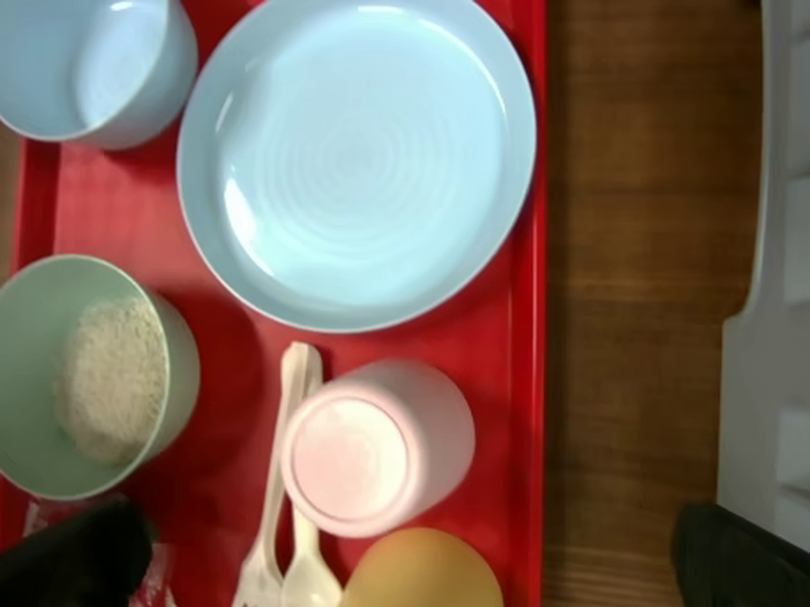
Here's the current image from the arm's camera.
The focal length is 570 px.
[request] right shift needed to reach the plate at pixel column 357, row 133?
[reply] no
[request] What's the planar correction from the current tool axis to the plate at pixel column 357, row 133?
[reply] Go 1.1 inches left and 1.3 inches up.
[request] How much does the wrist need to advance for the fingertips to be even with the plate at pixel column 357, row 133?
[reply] 9.6 inches more.
